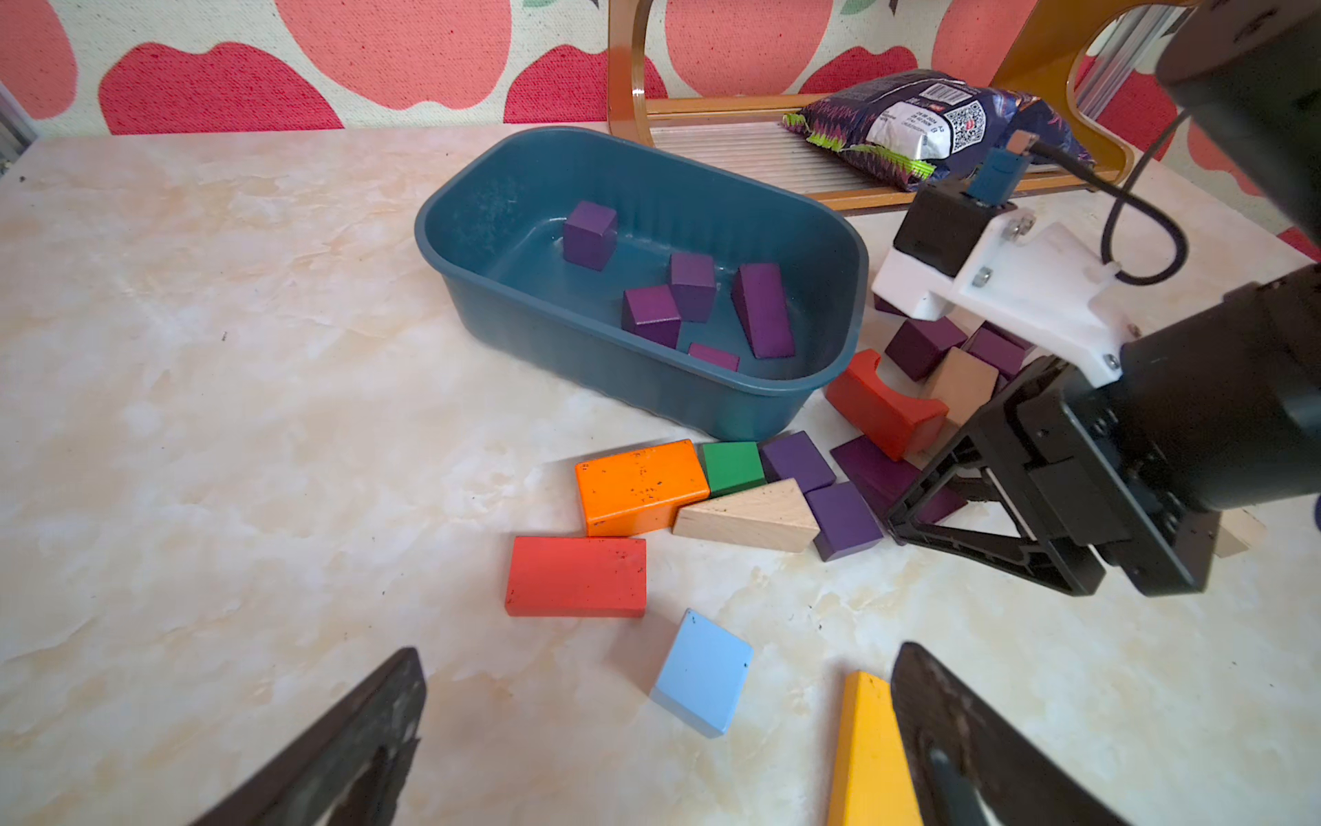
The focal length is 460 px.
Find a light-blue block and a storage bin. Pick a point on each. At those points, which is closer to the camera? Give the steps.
Light-blue block: pixel (704, 672), depth ~ 17.2 cm
Storage bin: pixel (543, 343), depth ~ 25.1 cm
Depths: 17.2 < 25.1
Closer: light-blue block
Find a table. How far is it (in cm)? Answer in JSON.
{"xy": [215, 357], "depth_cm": 26.5}
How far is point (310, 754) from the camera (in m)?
0.068
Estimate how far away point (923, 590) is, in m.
0.228
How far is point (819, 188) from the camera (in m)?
0.432
